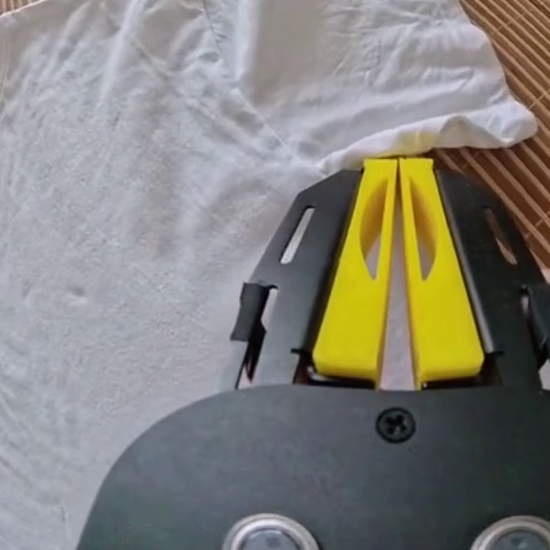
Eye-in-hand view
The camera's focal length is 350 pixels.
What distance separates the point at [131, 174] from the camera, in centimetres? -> 18.8
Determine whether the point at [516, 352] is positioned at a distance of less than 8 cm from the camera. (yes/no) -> Yes
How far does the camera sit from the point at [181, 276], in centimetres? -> 18.4
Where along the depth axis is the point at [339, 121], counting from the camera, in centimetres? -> 16.7
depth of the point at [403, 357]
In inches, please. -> 6.6
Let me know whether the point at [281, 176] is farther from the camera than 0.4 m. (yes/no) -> No
